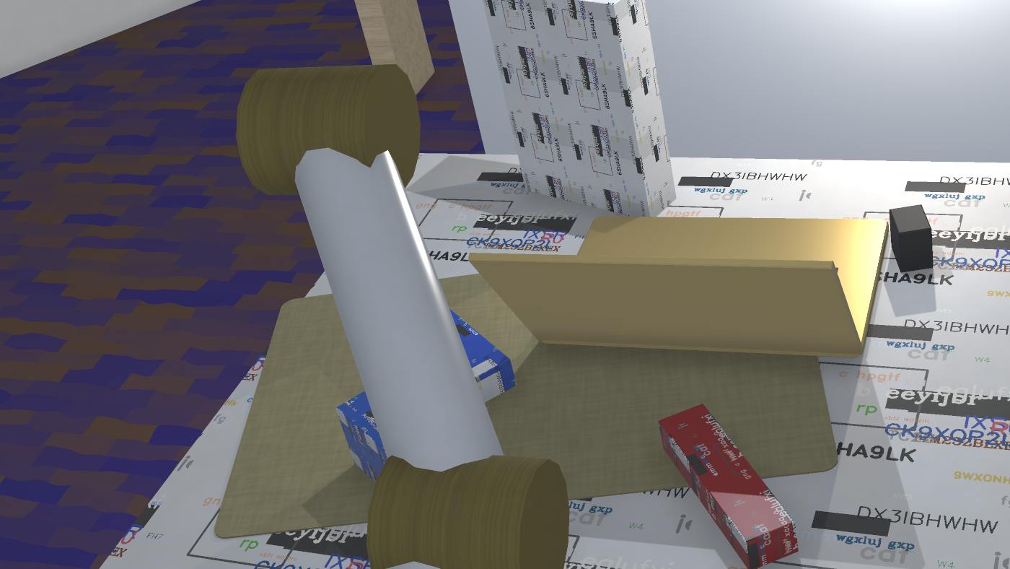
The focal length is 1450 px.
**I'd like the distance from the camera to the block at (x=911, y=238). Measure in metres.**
1.54

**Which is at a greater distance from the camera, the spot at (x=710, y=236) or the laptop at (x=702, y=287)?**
spot at (x=710, y=236)

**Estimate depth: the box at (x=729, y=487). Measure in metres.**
1.30

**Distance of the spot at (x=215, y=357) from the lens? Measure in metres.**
2.78

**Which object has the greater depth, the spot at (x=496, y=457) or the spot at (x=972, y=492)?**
spot at (x=972, y=492)

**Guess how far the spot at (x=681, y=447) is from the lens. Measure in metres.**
1.35

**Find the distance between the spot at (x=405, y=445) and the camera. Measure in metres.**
0.80

